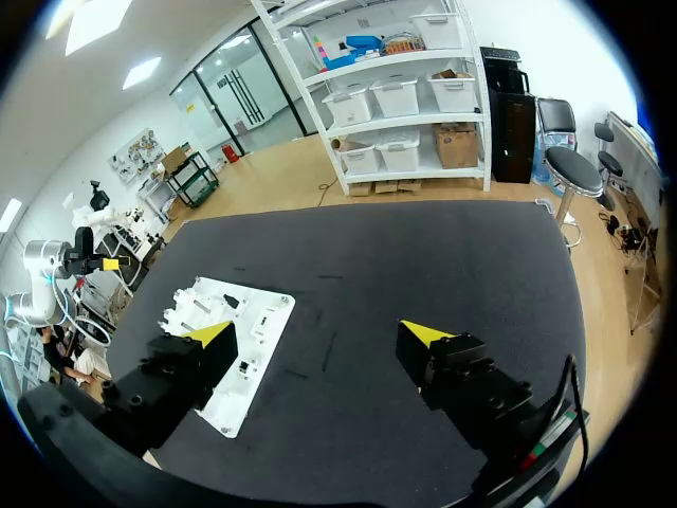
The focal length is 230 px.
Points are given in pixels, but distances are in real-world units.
The spot at (205,96) lies at a distance from the spot at (485,324) of about 438 cm.
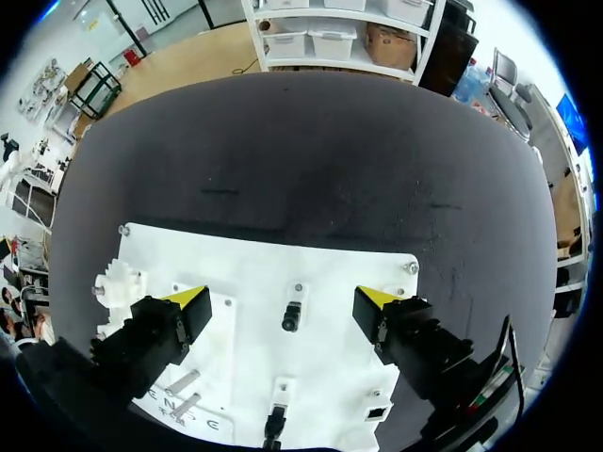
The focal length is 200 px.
The spot at (206,66) lies at a distance from the spot at (268,224) of about 195 cm.
